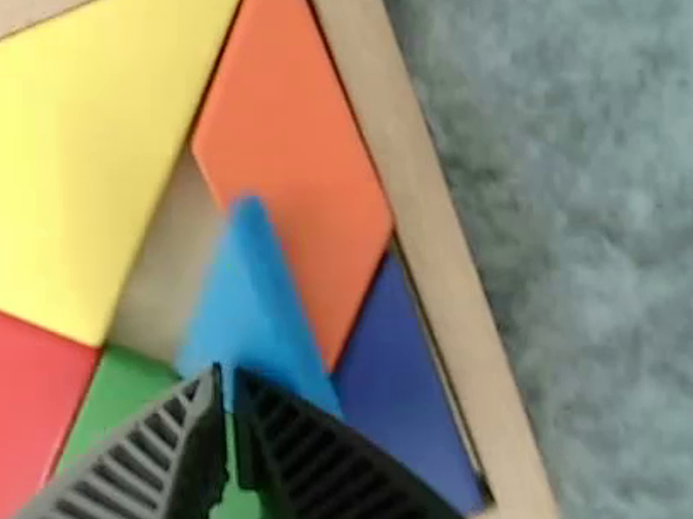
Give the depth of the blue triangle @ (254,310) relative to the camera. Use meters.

It's 0.124m away.

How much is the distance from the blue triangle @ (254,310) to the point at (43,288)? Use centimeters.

3.5cm or so.

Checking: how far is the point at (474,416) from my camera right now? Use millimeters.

About 140mm.

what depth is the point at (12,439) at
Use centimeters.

The point at (12,439) sits about 12.9cm away.

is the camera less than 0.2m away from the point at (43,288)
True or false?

True.

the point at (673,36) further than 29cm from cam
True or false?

False.

